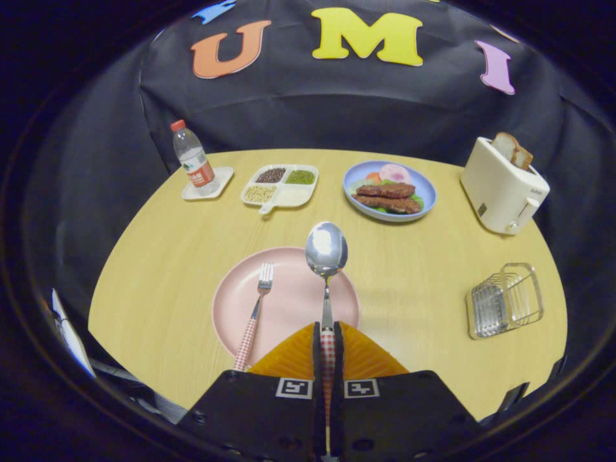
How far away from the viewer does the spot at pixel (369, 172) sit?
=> I'd say 46.9 cm.
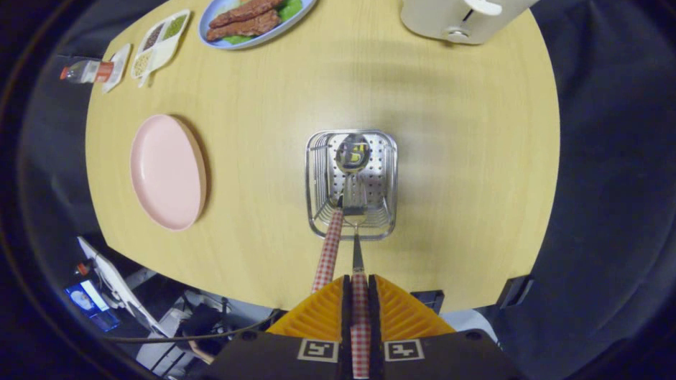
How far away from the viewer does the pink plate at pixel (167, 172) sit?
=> I'd say 32.2 cm.
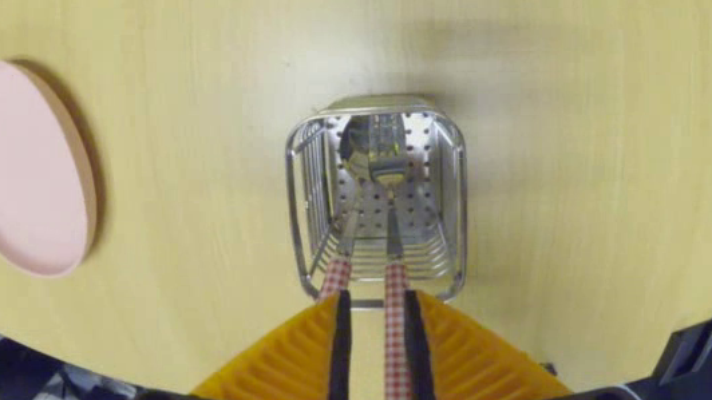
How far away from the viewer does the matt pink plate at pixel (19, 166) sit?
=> I'd say 30.5 cm.
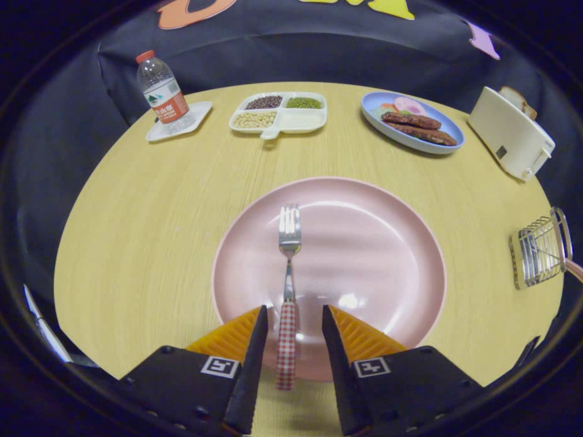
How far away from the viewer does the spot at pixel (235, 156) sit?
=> I'd say 26.6 cm.
